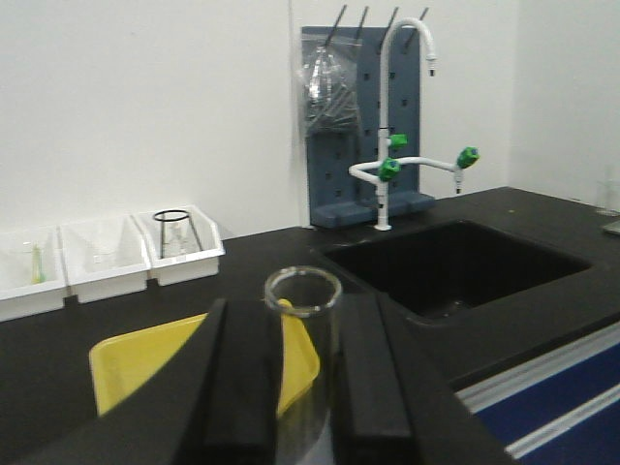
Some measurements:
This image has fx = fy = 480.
- I want to know how far the black sink near [456, 266] is from the camera. A rough figure will do. Reply in plain English.
- About 142 cm from the camera.
- I want to know how far pixel [24, 125] is from the camera. A rough figure will do. Reply in plain English.
- About 101 cm from the camera.
- I want to know how far pixel [207, 435] is from the camera. A rough figure will do. Reply in plain English.
- About 8 cm from the camera.
- I want to know how far pixel [47, 292] is from the camera. A rough figure will do. Reply in plain English.
- About 90 cm from the camera.
